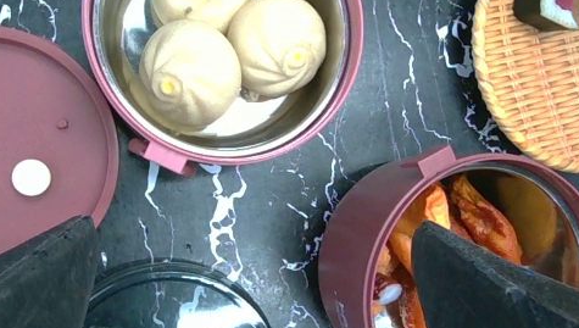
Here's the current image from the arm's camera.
the spot at pixel (518, 181) depth from viewpoint (cm) = 30.2
the spot at pixel (338, 288) → the spot at pixel (527, 109) length (cm) = 19.4
estimated depth of the spot at pixel (146, 239) (cm) = 32.0
the spot at pixel (416, 5) observed depth (cm) = 36.7
closer to camera (the spot at pixel (446, 270) vs the spot at pixel (527, 109)) = spot at pixel (446, 270)
